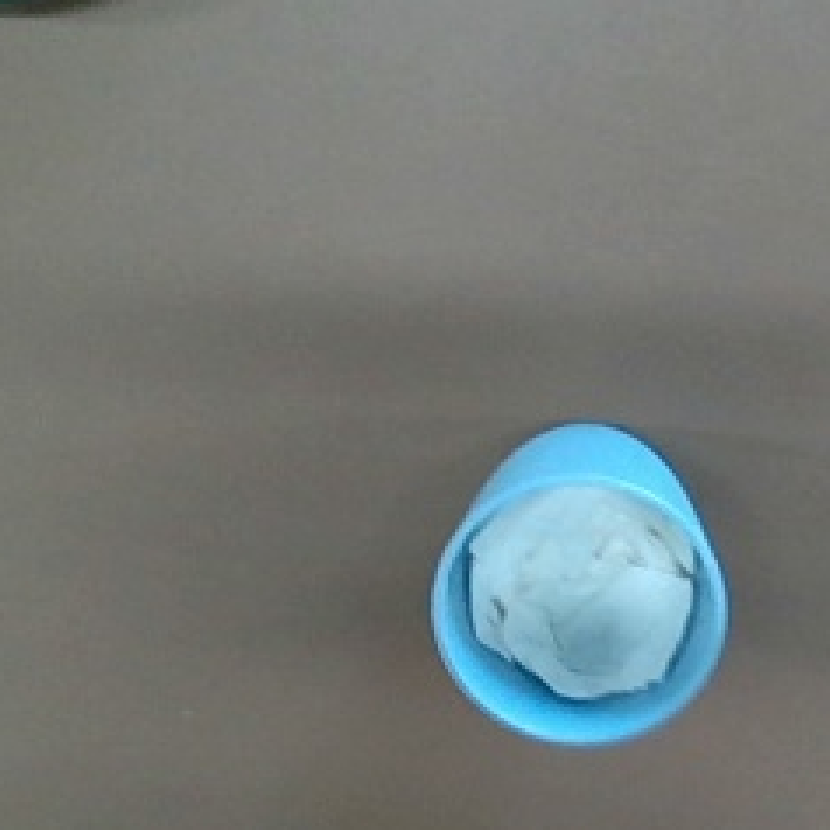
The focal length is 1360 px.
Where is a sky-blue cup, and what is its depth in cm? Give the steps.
Location: (579, 453)
Edges: (475, 703), (685, 492)
Size in pixels = sqrt((685 - 475)**2 + (703 - 492)**2) = 298 px
Actual size ~ 8.4 cm
Distance from the camera = focal length * actual size / size in pixels = 1360 * 8.4 / 298 = 38.3 cm
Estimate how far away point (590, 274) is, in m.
0.442
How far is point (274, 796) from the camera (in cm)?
50.3
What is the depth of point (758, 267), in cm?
44.1
